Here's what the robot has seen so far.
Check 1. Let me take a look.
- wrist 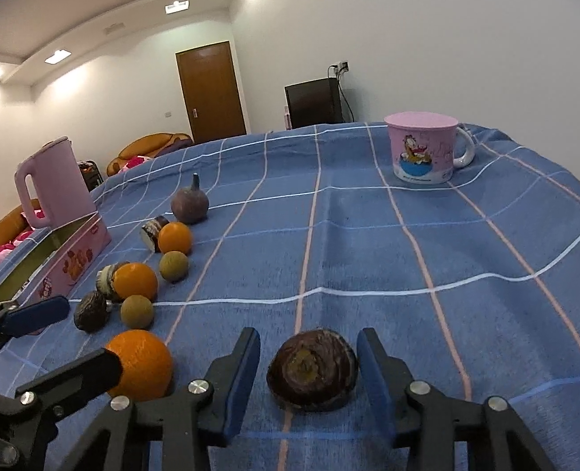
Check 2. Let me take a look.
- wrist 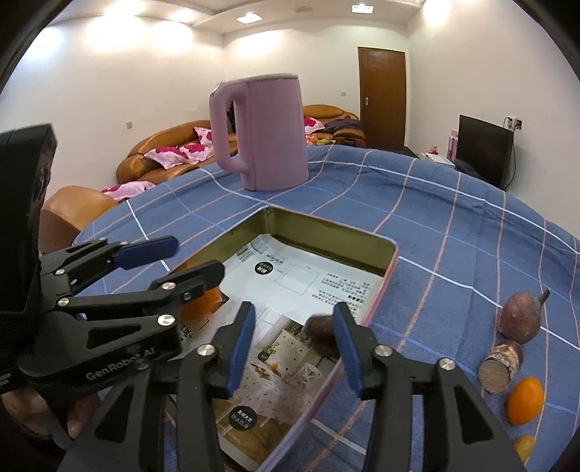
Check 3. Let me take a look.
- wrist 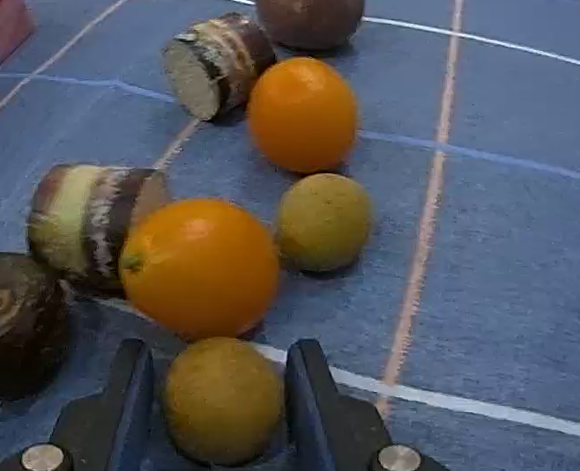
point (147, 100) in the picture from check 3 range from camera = 8.0 in
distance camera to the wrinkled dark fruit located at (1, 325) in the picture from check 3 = 4.3 in
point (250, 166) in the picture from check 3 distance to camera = 7.0 in
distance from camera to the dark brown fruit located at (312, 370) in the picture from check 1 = 4.1 in
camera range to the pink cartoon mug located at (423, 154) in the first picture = 11.8 in
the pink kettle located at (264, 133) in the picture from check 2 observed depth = 13.3 in
